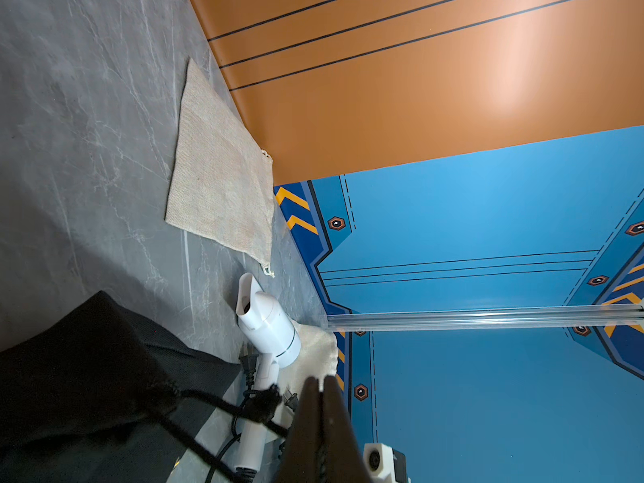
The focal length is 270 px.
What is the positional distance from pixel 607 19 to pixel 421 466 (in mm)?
926

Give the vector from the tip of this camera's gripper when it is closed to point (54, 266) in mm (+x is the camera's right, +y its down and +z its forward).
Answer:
(-189, -33, 96)

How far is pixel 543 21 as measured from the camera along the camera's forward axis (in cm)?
37.5

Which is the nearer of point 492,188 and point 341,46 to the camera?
point 341,46

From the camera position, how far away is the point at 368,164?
22.13 inches

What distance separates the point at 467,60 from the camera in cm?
41.7

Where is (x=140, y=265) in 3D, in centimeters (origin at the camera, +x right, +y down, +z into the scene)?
(-17.3, 2.1, 25.8)

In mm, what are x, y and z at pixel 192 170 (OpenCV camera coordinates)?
(-158, -81, 329)

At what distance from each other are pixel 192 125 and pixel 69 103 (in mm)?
140

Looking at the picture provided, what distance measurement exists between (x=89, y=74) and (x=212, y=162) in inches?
6.22

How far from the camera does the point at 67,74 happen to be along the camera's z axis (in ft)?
0.69

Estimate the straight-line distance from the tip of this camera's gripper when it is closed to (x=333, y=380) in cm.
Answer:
0.5

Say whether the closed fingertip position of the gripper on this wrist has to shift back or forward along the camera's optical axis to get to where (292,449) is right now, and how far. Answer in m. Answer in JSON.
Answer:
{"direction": "back", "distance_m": 0.031}

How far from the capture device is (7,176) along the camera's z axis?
17.1 cm

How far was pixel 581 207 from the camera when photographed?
1.925ft

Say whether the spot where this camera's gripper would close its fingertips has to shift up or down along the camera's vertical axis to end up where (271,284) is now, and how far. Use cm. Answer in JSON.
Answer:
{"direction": "down", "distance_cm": 3.0}

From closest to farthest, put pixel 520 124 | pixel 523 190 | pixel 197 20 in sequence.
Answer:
1. pixel 197 20
2. pixel 520 124
3. pixel 523 190

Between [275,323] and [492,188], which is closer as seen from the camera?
[275,323]

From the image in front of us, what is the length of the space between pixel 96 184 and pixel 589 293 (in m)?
1.13

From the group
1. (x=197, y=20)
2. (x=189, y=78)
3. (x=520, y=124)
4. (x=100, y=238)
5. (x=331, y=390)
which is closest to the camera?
(x=331, y=390)

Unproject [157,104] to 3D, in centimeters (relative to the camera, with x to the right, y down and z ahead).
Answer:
(-18.0, -14.1, 29.6)

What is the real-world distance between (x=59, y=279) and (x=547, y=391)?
1.05 m

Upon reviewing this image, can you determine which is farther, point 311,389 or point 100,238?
point 100,238

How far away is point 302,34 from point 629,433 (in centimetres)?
110.1

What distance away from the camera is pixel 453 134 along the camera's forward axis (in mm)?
501

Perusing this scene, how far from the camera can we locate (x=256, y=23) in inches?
16.13

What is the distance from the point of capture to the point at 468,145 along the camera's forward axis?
20.14 inches
